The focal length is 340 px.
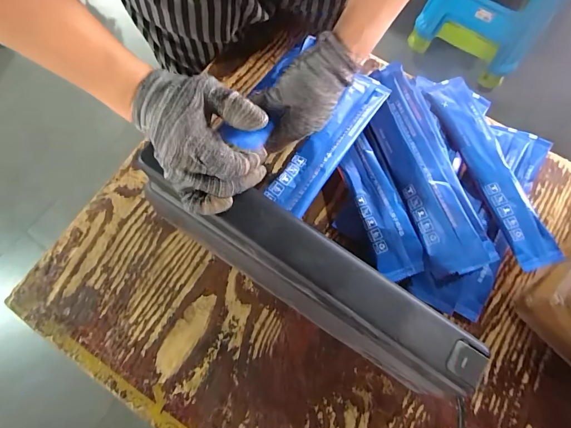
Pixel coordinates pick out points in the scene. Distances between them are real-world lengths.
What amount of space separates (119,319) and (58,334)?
7.5cm

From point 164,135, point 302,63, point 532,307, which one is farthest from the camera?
point 532,307

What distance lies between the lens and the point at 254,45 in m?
0.553

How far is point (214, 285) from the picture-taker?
17.51 inches

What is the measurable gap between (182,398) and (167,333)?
78 millimetres

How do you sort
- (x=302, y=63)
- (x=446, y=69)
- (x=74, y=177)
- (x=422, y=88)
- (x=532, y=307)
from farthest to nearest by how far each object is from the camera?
(x=446, y=69) → (x=74, y=177) → (x=422, y=88) → (x=532, y=307) → (x=302, y=63)

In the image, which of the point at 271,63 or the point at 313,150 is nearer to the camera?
the point at 313,150

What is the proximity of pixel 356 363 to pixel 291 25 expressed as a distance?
1.656 ft

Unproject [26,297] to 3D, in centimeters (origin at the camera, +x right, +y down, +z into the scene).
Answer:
(-33.3, 10.8, 43.8)

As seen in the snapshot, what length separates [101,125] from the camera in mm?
1135

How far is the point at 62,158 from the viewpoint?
1.078 meters

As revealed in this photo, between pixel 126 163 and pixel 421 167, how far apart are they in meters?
0.405

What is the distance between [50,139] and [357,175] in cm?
109.5

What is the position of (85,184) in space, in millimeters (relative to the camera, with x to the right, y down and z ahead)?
(-640, -96, 1090)

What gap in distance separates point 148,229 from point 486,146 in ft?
1.557

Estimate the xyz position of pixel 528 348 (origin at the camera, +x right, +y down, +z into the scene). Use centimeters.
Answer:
(30.4, 16.8, 42.4)

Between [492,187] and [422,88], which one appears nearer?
[492,187]

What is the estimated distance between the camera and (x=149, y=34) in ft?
1.599

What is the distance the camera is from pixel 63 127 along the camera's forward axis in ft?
3.625

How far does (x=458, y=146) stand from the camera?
0.469 m

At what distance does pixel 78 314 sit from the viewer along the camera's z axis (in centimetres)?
43.4

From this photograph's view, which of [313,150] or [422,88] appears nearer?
[313,150]

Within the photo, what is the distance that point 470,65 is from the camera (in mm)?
1334
